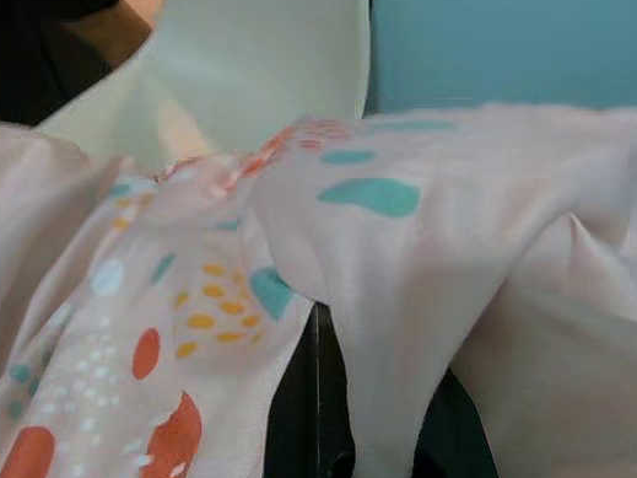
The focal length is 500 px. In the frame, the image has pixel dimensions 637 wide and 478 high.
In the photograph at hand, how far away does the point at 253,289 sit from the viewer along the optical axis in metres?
0.12

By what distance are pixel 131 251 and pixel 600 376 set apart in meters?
0.14

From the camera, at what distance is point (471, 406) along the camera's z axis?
70mm

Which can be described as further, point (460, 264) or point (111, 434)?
point (111, 434)

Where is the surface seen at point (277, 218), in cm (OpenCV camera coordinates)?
(-1.0, -0.5, 12.6)

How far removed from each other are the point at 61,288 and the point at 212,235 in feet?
0.24

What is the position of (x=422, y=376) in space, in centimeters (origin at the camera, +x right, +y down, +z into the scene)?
(1.5, 2.0, 7.1)

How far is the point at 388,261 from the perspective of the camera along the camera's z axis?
80 millimetres

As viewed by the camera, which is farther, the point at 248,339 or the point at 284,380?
the point at 248,339

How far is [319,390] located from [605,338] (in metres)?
0.06

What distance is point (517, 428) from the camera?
0.291ft

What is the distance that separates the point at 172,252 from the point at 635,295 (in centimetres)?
12.6

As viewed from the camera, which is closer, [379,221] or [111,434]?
[379,221]

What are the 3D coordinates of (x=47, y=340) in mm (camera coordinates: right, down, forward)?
(-93, 35, 169)

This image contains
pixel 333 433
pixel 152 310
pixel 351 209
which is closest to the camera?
pixel 333 433

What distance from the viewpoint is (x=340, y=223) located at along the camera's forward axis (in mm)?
93

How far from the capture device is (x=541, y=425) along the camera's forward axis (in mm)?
88

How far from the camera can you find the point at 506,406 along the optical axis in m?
0.09

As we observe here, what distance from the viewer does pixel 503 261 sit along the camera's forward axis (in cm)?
8.8

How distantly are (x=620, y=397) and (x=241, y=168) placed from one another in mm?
183

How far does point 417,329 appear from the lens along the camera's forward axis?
7.3cm

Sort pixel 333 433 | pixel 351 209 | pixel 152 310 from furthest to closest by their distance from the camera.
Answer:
pixel 152 310 > pixel 351 209 > pixel 333 433

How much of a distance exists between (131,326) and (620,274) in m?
0.13
